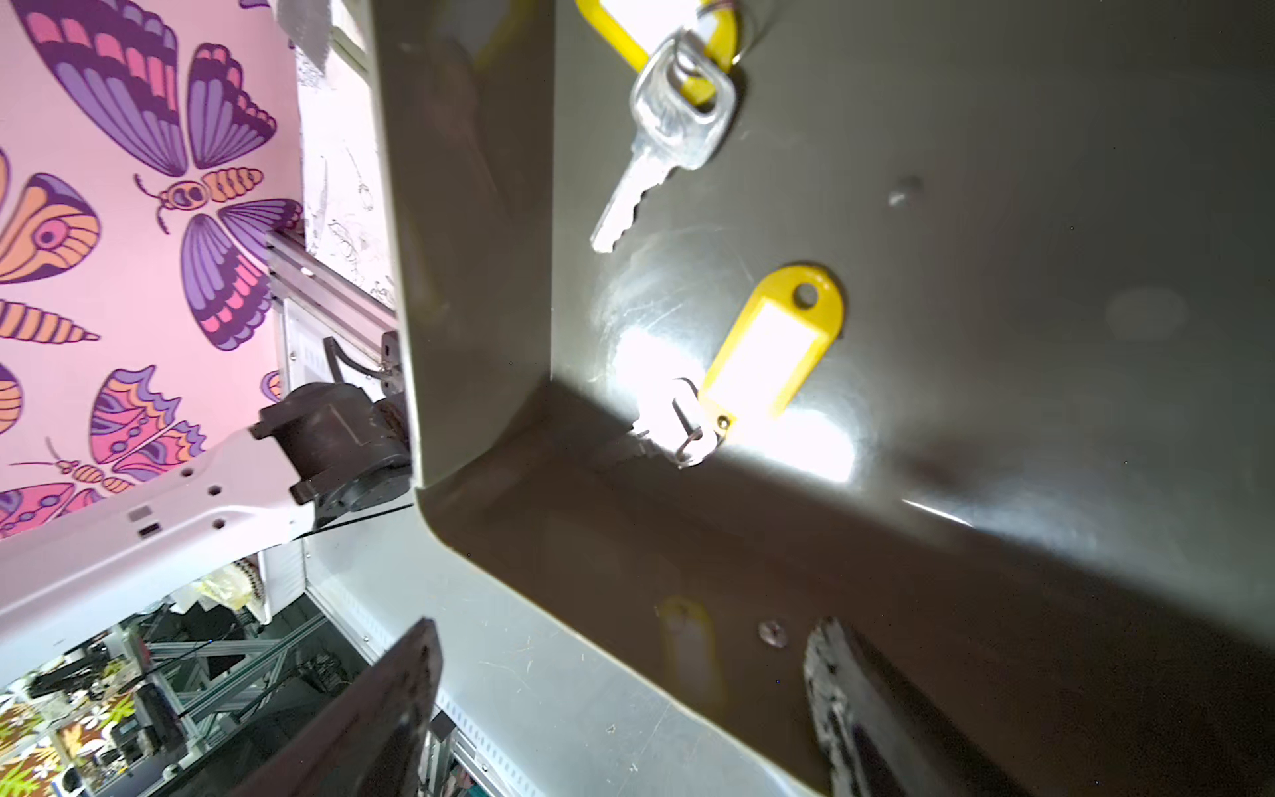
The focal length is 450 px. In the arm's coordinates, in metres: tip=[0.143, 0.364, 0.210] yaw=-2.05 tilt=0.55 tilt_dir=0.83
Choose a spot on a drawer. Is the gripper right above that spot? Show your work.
Drawer: at (1034, 289)
Where the gripper would land: (717, 520)
Error right in the image ≈ 0.060 m
Error up in the image ≈ 0.069 m
Image right, in the arm's axes = (cos(yaw), sin(yaw)) = (cos(-2.05), sin(-2.05)) = (-0.461, -0.887)
Image up, in the arm's axes = (-sin(yaw), cos(yaw)) = (0.887, -0.461)
Move = error right × image right + error up × image up = 0.060 × (-0.461, -0.887) + 0.069 × (0.887, -0.461) = (0.034, -0.085) m
Target = tip + move = (0.143, 0.364) + (0.034, -0.085) = (0.177, 0.279) m
Length of the move = √(0.034² + (-0.085)²) = 0.092 m
Lined up (within 0.02 m)? 0.092 ≥ 0.02, so no
